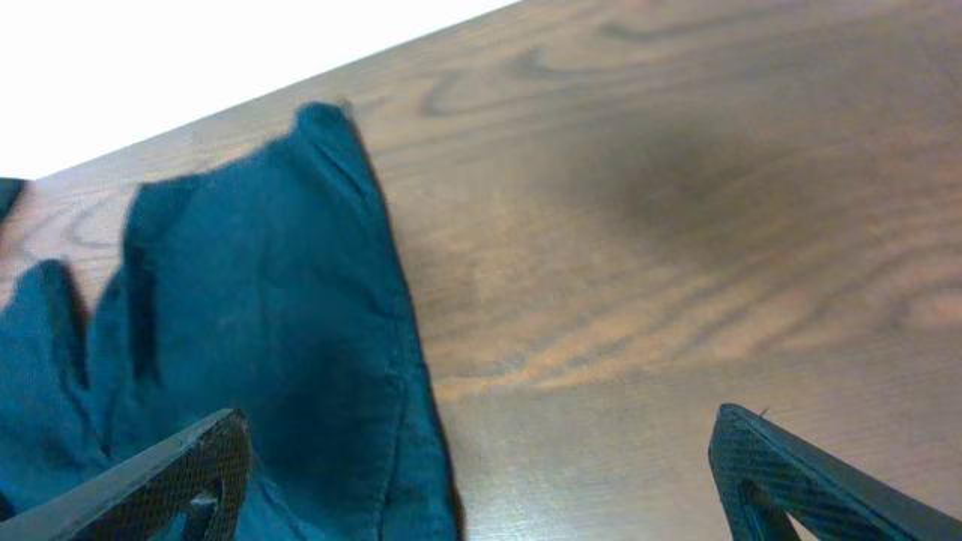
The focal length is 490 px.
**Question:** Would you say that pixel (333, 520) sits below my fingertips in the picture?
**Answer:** yes

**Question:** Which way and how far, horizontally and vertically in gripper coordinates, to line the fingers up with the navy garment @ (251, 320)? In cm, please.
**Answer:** left 19.8 and down 14.6

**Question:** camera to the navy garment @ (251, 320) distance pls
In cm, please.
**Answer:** 42.3

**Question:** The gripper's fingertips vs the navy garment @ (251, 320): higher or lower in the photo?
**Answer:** lower

